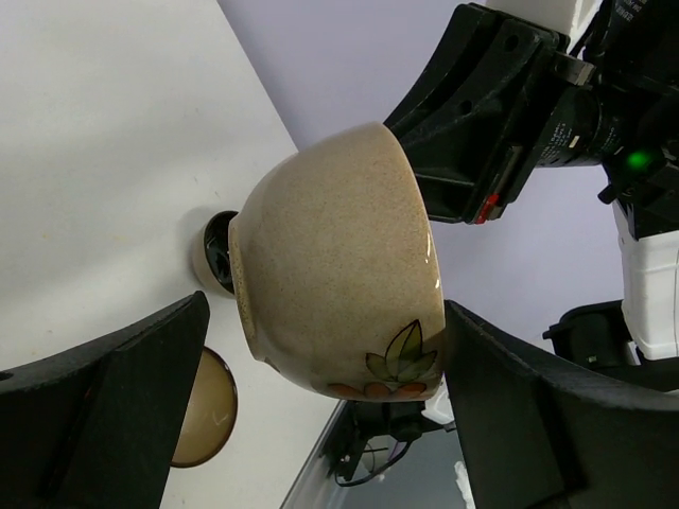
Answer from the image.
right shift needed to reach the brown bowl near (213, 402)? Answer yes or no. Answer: No.
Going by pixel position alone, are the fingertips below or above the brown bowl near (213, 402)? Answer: The fingertips appear above the brown bowl near (213, 402) in the image.
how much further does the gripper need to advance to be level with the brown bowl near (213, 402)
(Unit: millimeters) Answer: 76 millimeters ahead.
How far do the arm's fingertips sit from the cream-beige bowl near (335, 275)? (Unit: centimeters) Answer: Distance is 2.9 centimeters.
